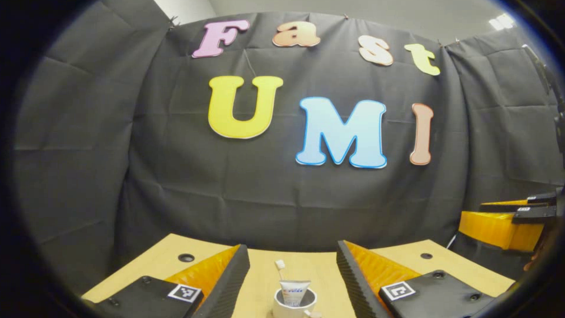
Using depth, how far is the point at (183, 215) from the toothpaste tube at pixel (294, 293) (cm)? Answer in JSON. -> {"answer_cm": 65.3}
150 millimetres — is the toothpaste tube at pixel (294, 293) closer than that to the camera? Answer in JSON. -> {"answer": false}
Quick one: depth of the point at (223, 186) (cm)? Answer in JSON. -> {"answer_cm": 72.3}
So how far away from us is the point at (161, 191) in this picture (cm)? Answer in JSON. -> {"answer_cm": 72.2}
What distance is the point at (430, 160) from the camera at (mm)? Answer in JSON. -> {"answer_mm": 709}
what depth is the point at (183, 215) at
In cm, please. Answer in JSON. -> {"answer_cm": 70.9}
